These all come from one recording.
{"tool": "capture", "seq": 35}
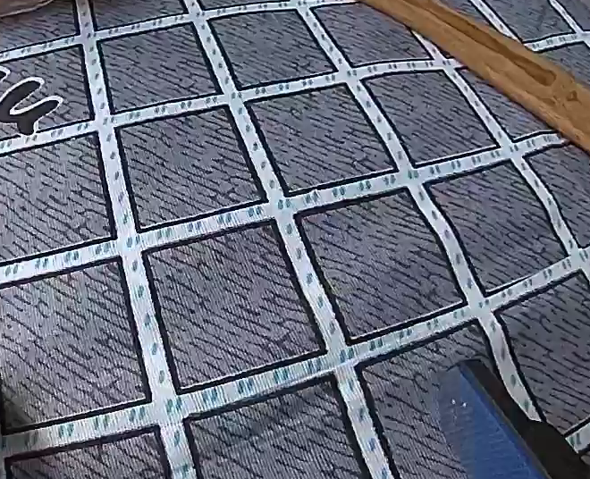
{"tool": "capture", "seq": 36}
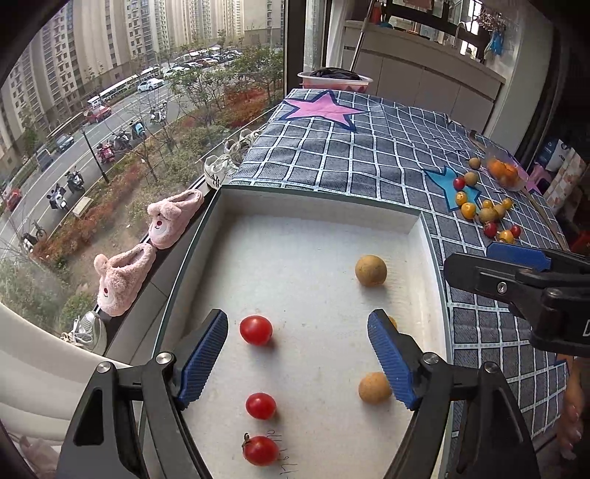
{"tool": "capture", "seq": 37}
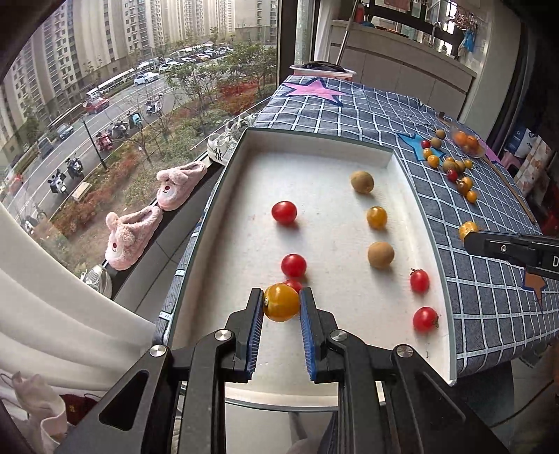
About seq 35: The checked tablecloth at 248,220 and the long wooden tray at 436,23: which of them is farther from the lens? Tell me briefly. Looks like the long wooden tray.
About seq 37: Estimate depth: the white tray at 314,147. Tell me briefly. Approximately 27.1 centimetres.
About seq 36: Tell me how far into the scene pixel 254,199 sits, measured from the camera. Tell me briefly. 21.8 centimetres or so.
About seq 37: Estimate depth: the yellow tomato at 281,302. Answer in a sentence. It's about 10.9 centimetres away.
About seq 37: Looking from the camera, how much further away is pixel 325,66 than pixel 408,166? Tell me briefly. Roughly 61.5 centimetres.
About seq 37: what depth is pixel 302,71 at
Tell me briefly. Close to 90.9 centimetres.
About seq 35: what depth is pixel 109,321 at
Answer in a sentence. The depth is 11.8 centimetres.
